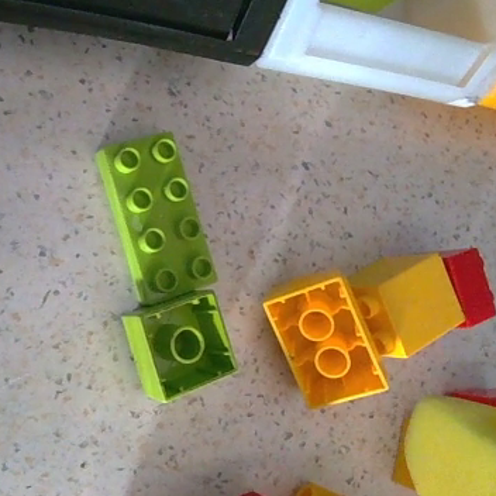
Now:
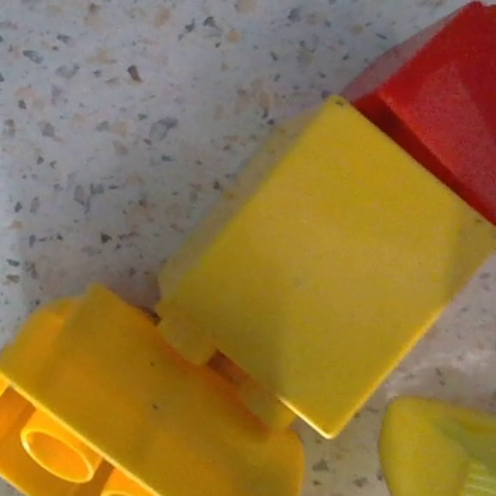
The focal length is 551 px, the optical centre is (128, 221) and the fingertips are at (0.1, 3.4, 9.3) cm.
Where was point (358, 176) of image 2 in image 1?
[437, 280]
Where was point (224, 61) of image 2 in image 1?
[373, 224]
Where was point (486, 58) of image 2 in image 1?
[473, 264]
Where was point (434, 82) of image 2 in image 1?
[461, 264]
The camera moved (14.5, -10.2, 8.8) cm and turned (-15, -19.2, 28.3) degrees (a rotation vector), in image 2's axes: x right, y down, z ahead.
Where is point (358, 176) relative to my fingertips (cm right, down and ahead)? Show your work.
Match in image 1: (437, 280)
Lens distortion: small
With the camera's turn undone = (437, 280) rotated by (15, 19.2, -28.3) degrees = (715, -136)
Disparity in x = 715 - 358 = 357 px
Pixels from centre = 715 - 128 = 587 px
Depth = (focal length * move right - pixels from centre * move ahead) / disparity = (551 * 14.5 - 587 * 8.8) / 357 = (7989.5 - 5165.6) / 357 = 2823.9 / 357 = 7.9 cm
Right of the camera = (x - centre x) * depth / focal length = (358 - 128) * 7.9 / 551 = 3.3 cm
Down from the camera = (y - centre y) * depth / focal length = (176 - 221) * 7.9 / 551 = -0.6 cm
Offset = (right, down, depth) - fingertips = (3.3, -0.6, 7.9) - (0.1, 3.4, 9.3) = (3.2, -4.0, -1.4) cm
Between the fingers? no
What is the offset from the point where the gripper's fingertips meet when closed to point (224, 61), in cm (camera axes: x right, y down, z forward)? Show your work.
Match in image 1: (373, 224)
Lens distortion: small
With the camera's turn undone = (373, 224) rotated by (15, 19.2, -28.3) degrees = (586, -151)
Disparity in x = 586 - 224 = 362 px
Pixels from centre = 586 - 128 = 458 px
Depth = (focal length * move right - pixels from centre * move ahead) / disparity = (551 * 14.5 - 458 * 8.8) / 362 = (7989.5 - 4030.4) / 362 = 3959.1 / 362 = 10.9 cm
Right of the camera = (x - centre x) * depth / focal length = (224 - 128) * 10.9 / 551 = 1.9 cm
Down from the camera = (y - centre y) * depth / focal length = (61 - 221) * 10.9 / 551 = -3.2 cm
Offset = (right, down, depth) - fingertips = (1.9, -3.2, 10.9) - (0.1, 3.4, 9.3) = (1.8, -6.6, 1.6) cm
Between the fingers? no
